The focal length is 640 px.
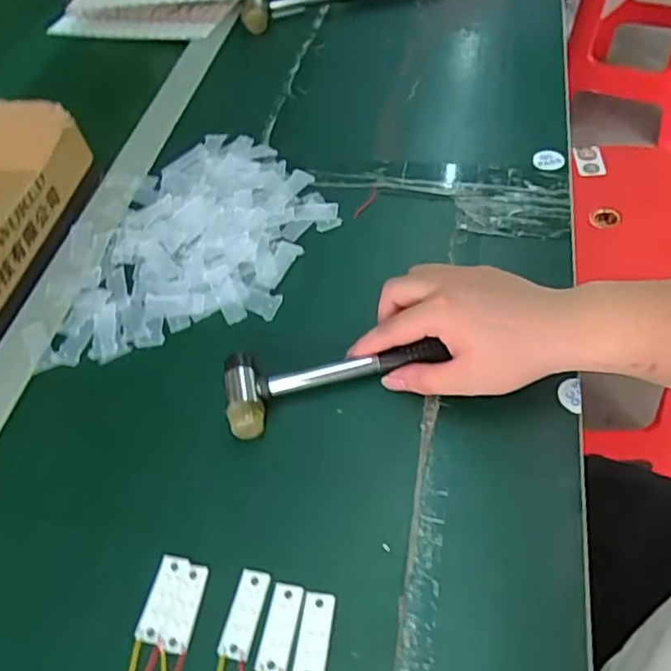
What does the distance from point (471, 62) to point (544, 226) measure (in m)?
0.280

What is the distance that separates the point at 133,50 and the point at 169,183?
0.314 metres

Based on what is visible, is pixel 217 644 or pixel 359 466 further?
pixel 359 466

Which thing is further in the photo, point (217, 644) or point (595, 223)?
point (595, 223)

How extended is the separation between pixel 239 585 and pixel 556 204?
1.284 ft

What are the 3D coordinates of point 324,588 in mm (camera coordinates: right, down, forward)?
(-6, 146, 373)

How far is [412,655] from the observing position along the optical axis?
34.6 centimetres

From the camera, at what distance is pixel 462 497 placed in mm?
399

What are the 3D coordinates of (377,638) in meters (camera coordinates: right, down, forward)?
(0.023, 0.166, 0.353)

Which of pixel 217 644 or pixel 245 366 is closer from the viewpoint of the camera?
pixel 217 644

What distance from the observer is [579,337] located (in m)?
0.389

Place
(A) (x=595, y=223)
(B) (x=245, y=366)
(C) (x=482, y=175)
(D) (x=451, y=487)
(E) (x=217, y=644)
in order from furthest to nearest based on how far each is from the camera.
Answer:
(A) (x=595, y=223), (C) (x=482, y=175), (B) (x=245, y=366), (D) (x=451, y=487), (E) (x=217, y=644)

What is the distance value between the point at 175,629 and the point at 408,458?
6.68 inches

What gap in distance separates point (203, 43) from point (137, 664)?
0.659 m

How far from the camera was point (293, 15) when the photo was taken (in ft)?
2.543

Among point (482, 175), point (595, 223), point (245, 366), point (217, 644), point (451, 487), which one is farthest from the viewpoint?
point (595, 223)

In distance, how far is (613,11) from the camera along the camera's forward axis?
1.667 metres

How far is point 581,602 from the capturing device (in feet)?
1.164

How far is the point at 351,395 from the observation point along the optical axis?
0.449 meters

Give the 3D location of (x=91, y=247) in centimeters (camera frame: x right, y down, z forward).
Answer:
(-21.0, -7.6, 56.3)

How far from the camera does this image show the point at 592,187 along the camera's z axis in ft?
3.029

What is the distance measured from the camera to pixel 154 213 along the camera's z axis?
568 mm

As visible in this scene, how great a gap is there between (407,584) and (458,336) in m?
0.150
